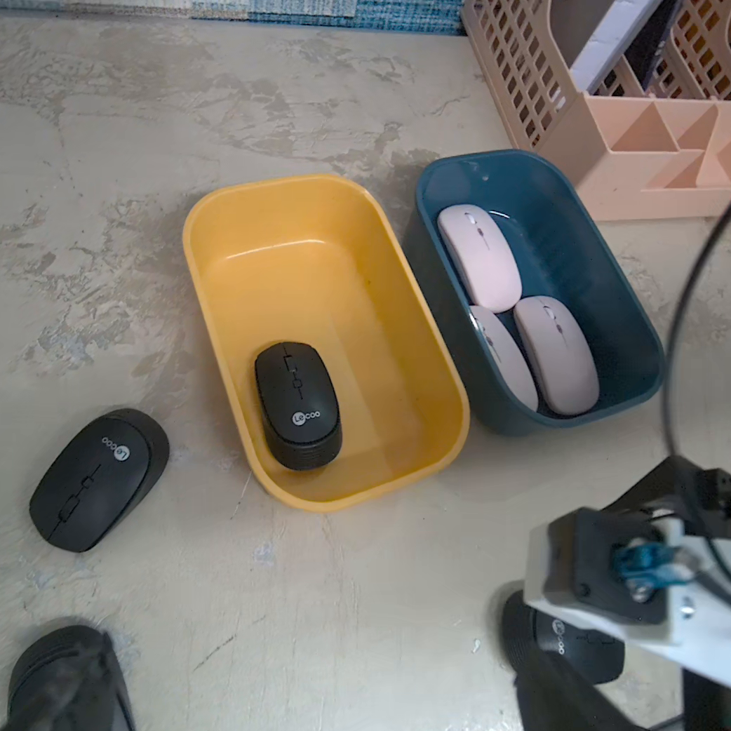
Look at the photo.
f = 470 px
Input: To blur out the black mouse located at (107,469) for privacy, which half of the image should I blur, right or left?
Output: left
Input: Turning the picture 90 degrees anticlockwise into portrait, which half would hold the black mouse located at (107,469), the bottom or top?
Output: bottom
